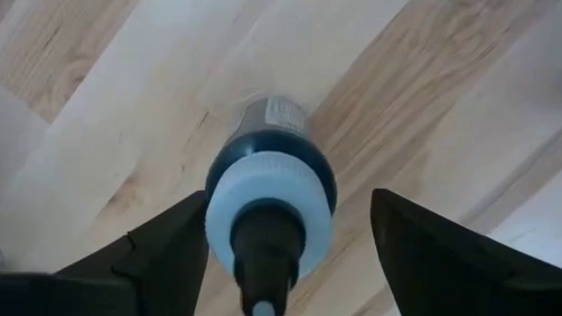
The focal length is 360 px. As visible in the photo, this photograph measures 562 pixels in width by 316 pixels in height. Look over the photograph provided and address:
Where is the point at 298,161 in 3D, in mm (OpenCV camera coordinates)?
(4, 1, 86)

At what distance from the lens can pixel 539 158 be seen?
0.174 metres

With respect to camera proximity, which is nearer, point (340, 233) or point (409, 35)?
point (409, 35)

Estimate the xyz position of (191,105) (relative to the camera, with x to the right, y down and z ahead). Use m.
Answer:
(-0.041, -0.024, 0.165)

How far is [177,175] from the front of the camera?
17.5cm

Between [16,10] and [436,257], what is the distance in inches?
7.39

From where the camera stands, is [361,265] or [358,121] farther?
[361,265]

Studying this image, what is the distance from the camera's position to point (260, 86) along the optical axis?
0.163m

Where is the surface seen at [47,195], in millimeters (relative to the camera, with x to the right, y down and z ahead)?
(-118, 19, 177)

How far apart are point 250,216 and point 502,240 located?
16.2cm

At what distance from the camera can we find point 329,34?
0.157m

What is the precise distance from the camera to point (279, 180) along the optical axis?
0.078 m

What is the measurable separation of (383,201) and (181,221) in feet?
0.170

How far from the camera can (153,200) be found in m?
0.178

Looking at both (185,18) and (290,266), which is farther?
(185,18)

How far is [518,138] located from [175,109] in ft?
0.522

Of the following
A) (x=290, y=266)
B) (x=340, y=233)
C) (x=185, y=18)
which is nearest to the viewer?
(x=290, y=266)

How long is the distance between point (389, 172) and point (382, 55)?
5.4cm

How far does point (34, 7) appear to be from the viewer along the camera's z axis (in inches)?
5.95

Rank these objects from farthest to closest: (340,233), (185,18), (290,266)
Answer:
(340,233)
(185,18)
(290,266)

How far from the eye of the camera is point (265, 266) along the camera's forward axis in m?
0.064

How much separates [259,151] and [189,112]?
3.35 inches

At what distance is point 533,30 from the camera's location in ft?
0.516
